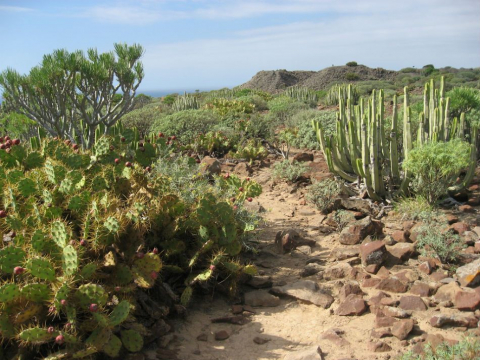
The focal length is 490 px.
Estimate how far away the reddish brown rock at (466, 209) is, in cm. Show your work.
Opposite edges: (458, 208), (473, 208)
Real size ≈ 19.6 cm
Apparent size = 473 − 458 = 15 px
Distance from the camera = focal length × real size ÷ apparent size = 490 × 19.6 ÷ 15 = 640.3 cm
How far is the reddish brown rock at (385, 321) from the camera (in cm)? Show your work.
Opposite edges: (374, 322), (397, 320)
Real size ≈ 17.9 cm
Apparent size = √((397 − 374)² + (322 − 320)²) = 23 px
Distance from the camera = focal length × real size ÷ apparent size = 490 × 17.9 ÷ 23 = 381.3 cm
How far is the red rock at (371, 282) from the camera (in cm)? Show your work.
Opposite edges: (361, 283), (380, 281)
Real size ≈ 17.5 cm
Apparent size = √((380 − 361)² + (283 − 281)²) = 19 px
Distance from the camera = focal length × real size ÷ apparent size = 490 × 17.5 ÷ 19 = 451.3 cm
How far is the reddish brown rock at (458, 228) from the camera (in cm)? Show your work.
Opposite edges: (450, 227), (470, 227)
Real size ≈ 22.1 cm
Apparent size = 470 − 450 = 20 px
Distance from the camera = focal length × real size ÷ apparent size = 490 × 22.1 ÷ 20 = 541.5 cm
